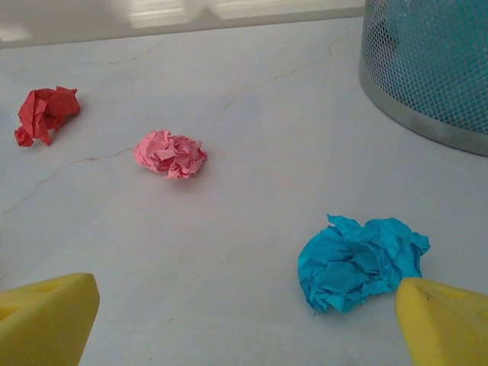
If the cyan scrap @ (x=358, y=261) tows the pink scrap @ (x=171, y=153) behind it, which way is the pair heading in the image, left or right?
right
To start with the leftmost of the two items in the image, which should the arm pick up, the cyan scrap @ (x=358, y=261) or the red scrap @ (x=46, y=114)?
the red scrap
After spinning the image half a turn, is the red scrap @ (x=46, y=114) on the right-hand side?
yes
Rebuilding this photo as paper cutout layers, should the red scrap @ (x=46, y=114) be placed behind the cyan scrap @ (x=358, y=261)?
yes
Suppose a laser rangefinder on the camera measures both. Which reflection returns sooner, the red scrap @ (x=46, y=114) or the cyan scrap @ (x=358, y=261)?
the cyan scrap
